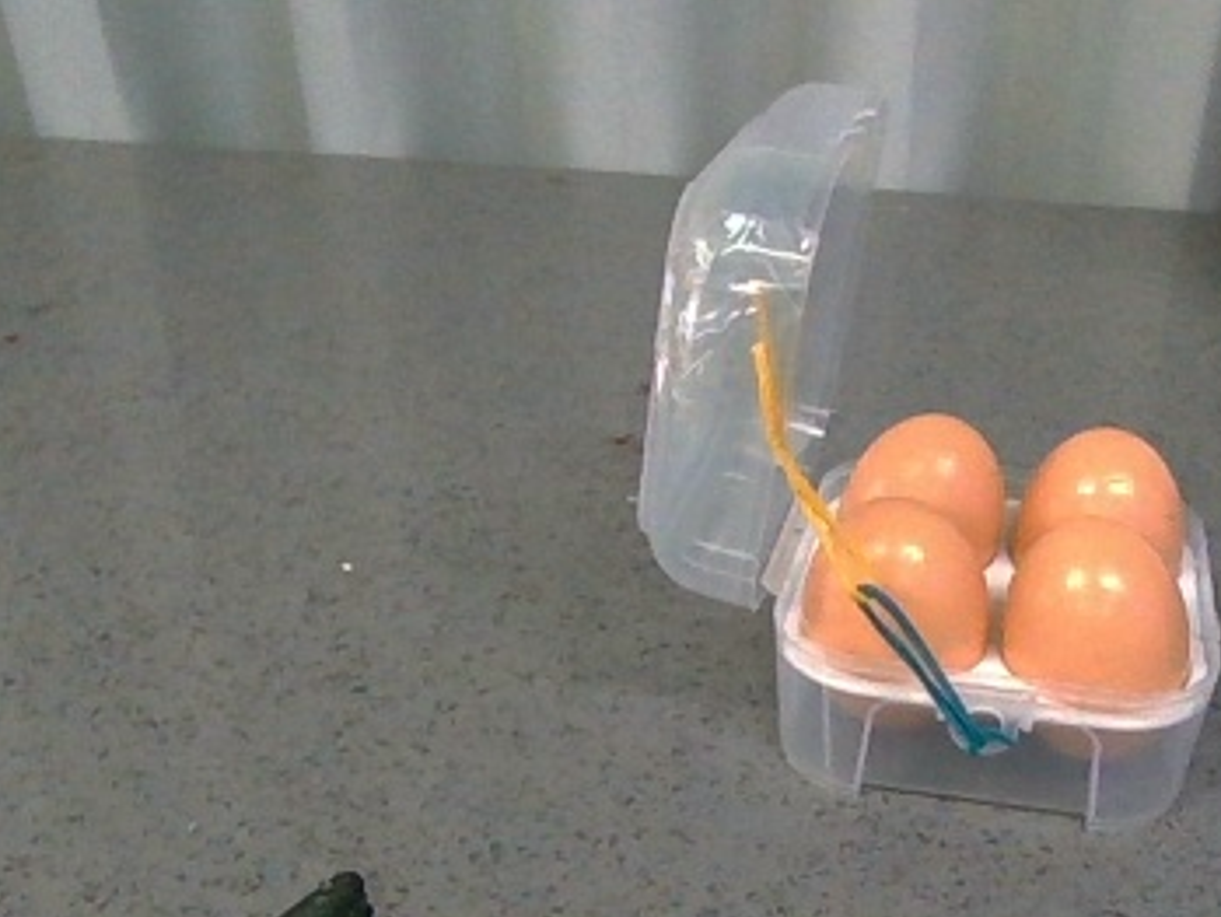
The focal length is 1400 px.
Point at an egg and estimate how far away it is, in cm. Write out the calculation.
Position in the image: (1100, 474)
Edges: (1030, 490), (1180, 503)
Span in the image = sqrt((1180 - 1030)^2 + (503 - 490)^2) = 151 px
True span: about 3.5 cm
Depth = focal length * true span / span in the image = 1400 * 3.5 / 151 = 32.5 cm
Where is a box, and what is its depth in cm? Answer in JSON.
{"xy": [767, 225], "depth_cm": 25.7}
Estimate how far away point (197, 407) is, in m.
0.474
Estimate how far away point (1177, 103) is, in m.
0.717
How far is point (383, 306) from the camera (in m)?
0.564
